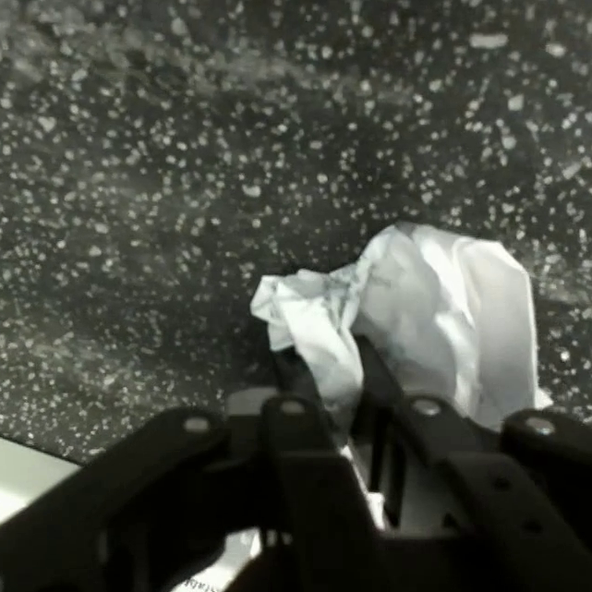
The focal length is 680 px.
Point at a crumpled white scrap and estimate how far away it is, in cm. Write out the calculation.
Location: (453, 308)
Endpoints: (258, 318), (536, 330)
Size in pixels = sqrt((536 - 258)^2 + (330 - 318)^2) = 278 px
Real size: about 6.5 cm
Depth = focal length * real size / size in pixels = 680 * 6.5 / 278 = 15.9 cm
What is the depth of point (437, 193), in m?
0.155
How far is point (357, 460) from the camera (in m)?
0.146
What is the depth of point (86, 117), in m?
0.157
